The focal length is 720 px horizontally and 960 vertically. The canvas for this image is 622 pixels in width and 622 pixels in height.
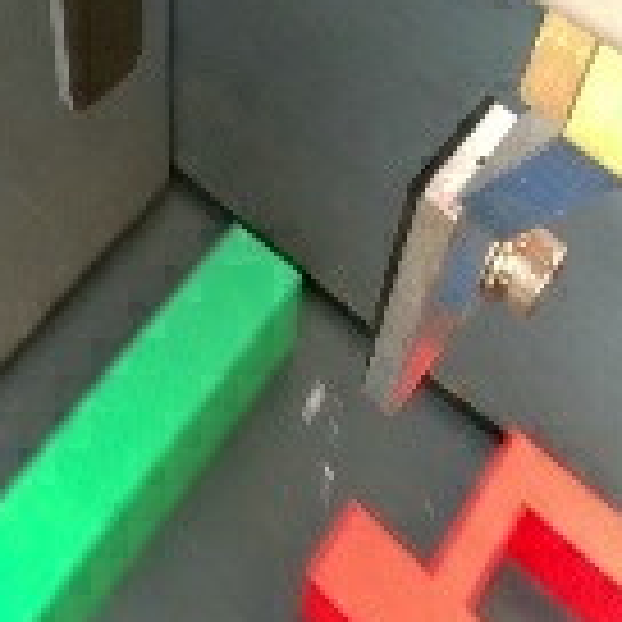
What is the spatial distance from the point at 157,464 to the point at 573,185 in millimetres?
196

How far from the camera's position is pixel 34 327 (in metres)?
0.334

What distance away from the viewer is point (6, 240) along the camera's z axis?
0.316 m

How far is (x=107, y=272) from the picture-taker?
356 millimetres

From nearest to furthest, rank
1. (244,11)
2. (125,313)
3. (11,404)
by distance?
(11,404)
(125,313)
(244,11)

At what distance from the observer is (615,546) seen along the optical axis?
11.02 inches

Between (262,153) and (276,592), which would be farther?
(262,153)

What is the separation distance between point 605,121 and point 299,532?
22.3 centimetres

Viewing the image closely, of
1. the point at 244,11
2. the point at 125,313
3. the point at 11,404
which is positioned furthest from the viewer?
the point at 244,11

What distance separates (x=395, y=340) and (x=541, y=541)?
0.176 metres

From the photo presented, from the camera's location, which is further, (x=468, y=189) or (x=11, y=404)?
(x=11, y=404)

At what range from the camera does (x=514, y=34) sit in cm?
32.4

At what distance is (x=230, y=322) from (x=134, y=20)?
0.164 metres

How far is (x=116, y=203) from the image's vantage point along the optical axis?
357 mm

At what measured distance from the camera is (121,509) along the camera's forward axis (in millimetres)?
257

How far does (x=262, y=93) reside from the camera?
36.5 centimetres

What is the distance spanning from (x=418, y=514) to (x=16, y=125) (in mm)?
224

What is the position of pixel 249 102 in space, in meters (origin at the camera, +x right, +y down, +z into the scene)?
(-0.032, -0.080, 0.369)

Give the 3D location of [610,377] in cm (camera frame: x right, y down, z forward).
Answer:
(12.0, 2.1, 31.4)

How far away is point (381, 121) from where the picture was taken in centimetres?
34.4

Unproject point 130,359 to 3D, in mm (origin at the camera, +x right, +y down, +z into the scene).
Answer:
(-74, 15, 288)

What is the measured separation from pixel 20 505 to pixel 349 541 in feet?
0.402

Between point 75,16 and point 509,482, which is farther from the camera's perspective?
point 509,482
